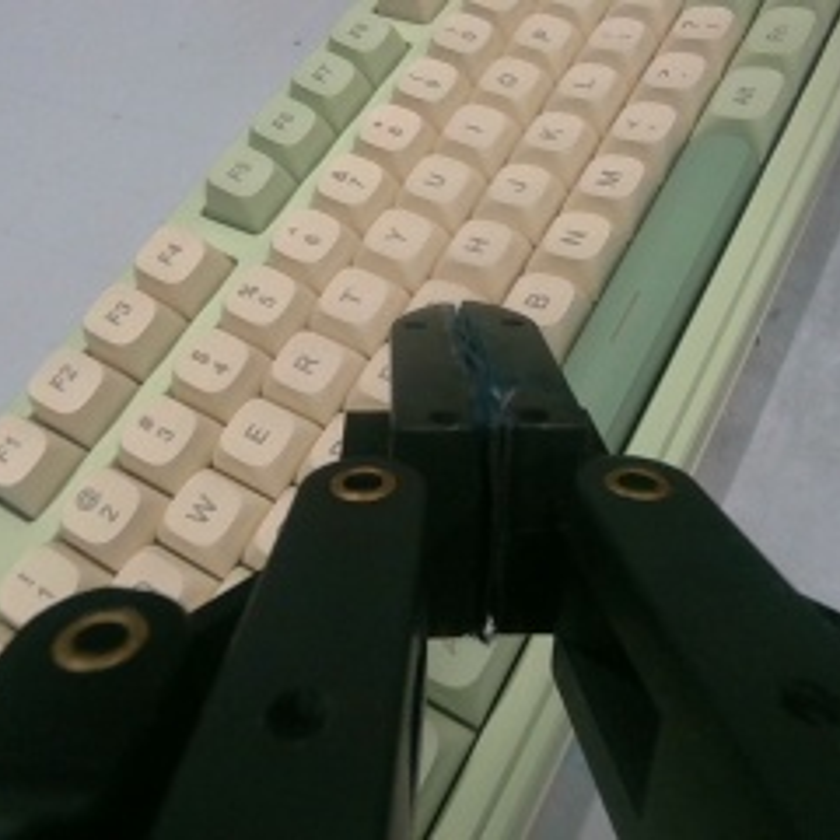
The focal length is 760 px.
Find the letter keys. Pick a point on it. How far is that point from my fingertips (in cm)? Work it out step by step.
Where the fingertips would meet: at (450, 388), depth ≈ 10.8 cm
Letter keys: at (372, 264), depth ≈ 17.4 cm
Ahead = object depth - fingertip depth = 17.4 - 10.8 = 6.6 cm
Right of the fingertips ≈ -1.5 cm
Down from the fingertips ≈ -3.1 cm
Total distance = √(ahead² + right² + down²) = √(6.6² + (-1.5)² + (-3.1)²) = 7.4 cm
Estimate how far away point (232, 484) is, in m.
0.152
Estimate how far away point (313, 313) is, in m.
0.172
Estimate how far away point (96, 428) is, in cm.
16.6
